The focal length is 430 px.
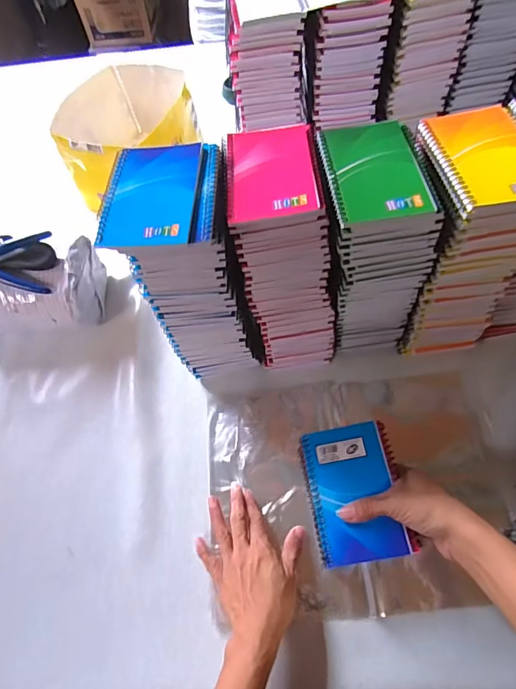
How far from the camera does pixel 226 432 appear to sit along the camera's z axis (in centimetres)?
54.4

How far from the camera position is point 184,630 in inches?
17.35

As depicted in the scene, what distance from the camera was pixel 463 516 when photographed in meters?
0.374

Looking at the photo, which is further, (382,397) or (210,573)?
(382,397)

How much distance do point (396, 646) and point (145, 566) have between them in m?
0.271

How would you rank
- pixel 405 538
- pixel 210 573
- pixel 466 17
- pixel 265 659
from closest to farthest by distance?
pixel 265 659
pixel 405 538
pixel 210 573
pixel 466 17

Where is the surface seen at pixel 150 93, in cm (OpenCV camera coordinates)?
(-19.4, -45.3, 77.0)

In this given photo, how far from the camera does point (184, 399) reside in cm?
57.1

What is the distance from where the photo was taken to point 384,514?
407mm

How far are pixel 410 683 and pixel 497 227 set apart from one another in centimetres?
43.3

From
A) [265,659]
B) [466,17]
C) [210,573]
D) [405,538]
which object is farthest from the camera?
[466,17]

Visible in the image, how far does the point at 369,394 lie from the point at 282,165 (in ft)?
1.102

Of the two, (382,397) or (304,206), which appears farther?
(382,397)

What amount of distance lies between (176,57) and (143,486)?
1.156 meters

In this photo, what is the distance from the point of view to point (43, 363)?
0.636 m

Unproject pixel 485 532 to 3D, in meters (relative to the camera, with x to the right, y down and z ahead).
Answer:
(0.192, 0.158, 0.359)

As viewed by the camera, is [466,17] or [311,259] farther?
[466,17]

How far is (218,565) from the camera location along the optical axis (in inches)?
17.92

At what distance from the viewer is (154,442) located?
0.544m

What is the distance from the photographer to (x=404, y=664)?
0.407 meters

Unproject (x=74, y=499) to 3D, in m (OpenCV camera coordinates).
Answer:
(-0.223, 0.188, 0.516)

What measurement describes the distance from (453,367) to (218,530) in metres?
0.358

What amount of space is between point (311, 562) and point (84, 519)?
10.58 inches
